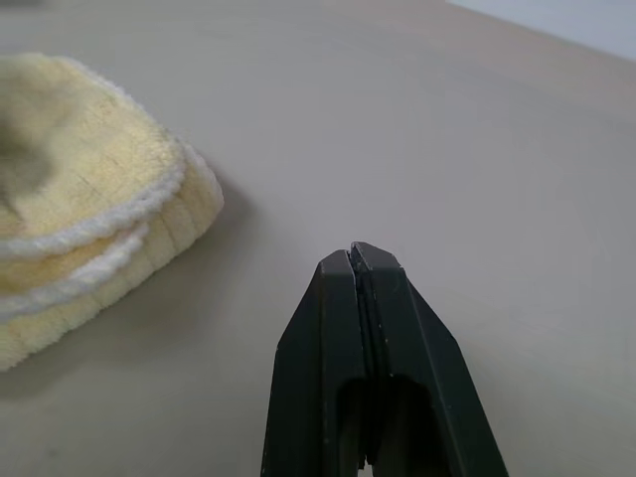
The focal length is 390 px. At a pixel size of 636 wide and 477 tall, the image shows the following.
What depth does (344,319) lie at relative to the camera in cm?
6.6

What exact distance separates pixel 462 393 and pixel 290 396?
0.026 m

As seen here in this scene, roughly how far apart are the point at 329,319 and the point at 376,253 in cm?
2.6

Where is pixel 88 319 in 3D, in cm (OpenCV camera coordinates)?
(-8.5, 3.1, 14.7)

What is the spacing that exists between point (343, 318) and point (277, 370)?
0.014m

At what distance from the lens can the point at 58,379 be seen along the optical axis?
0.444ft

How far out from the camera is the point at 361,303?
0.071 meters

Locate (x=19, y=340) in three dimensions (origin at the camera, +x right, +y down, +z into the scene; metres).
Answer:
(-0.098, 0.034, 0.128)

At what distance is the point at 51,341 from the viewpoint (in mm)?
135

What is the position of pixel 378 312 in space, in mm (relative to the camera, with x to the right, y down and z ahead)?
(11, 12, 66)

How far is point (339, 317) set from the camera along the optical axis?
66 millimetres

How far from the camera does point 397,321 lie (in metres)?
0.064

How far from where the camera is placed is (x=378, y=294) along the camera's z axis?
6.9cm

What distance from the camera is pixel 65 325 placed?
0.443ft

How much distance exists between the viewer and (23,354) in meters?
0.130
